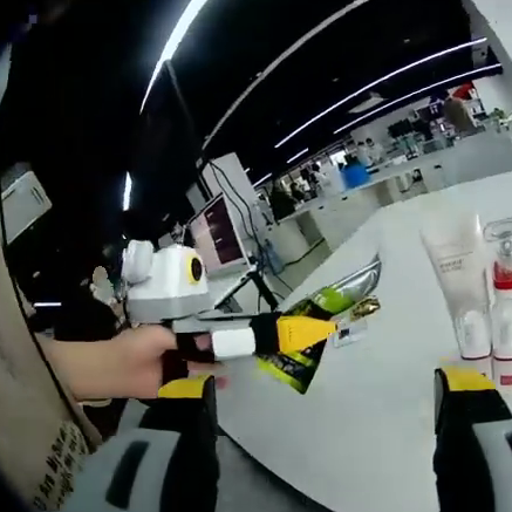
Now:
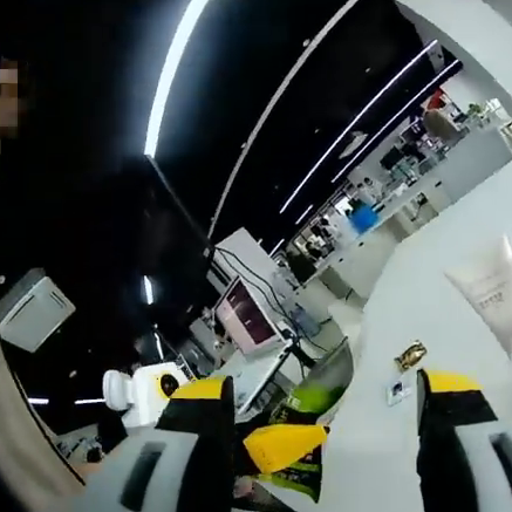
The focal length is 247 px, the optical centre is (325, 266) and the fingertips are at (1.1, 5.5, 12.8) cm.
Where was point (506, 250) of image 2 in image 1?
[476, 225]
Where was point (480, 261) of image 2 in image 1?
[451, 229]
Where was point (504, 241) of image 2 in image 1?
[475, 218]
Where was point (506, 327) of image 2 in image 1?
[458, 293]
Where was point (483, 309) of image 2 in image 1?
[441, 272]
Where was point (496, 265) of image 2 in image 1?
[463, 235]
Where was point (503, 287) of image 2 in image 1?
[464, 256]
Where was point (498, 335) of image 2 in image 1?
[448, 299]
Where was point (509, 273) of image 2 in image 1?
[473, 246]
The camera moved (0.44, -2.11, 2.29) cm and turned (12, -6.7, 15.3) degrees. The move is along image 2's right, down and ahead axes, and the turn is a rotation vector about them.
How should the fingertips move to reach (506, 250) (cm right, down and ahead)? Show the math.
Match in image 1: (476, 225)
Lens distortion: too large to triangulate
Depth ~ 14.6 cm
Right of the camera ~ 13.4 cm
Down from the camera ~ -1.2 cm
From the fingertips = (right, down, depth) - fingertips = (13.4, -1.2, 14.6) - (1.1, 5.5, 12.8) = (12.3, -6.7, 1.8) cm
Is that point where the fingertips would close? no
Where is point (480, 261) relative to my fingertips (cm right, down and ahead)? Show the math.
Match in image 1: (451, 229)
Lens distortion: too large to triangulate
Depth ~ 15.9 cm
Right of the camera ~ 11.7 cm
Down from the camera ~ -0.3 cm
From the fingertips = (right, down, depth) - fingertips = (11.7, -0.3, 15.9) - (1.1, 5.5, 12.8) = (10.6, -5.8, 3.1) cm
Is that point where the fingertips would close? no
